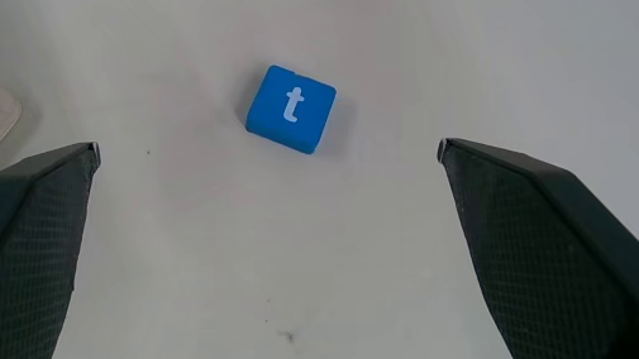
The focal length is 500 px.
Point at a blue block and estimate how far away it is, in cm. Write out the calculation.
Position in the image: (289, 111)
Edge pixels: (256, 96), (326, 122)
Apparent size = sqrt((326 - 256)**2 + (122 - 96)**2) = 75 px
Real size ~ 3.2 cm
Depth = focal length * real size / apparent size = 500 * 3.2 / 75 = 21.3 cm
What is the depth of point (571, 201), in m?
0.07
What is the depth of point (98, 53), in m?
0.23
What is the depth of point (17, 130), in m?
0.21
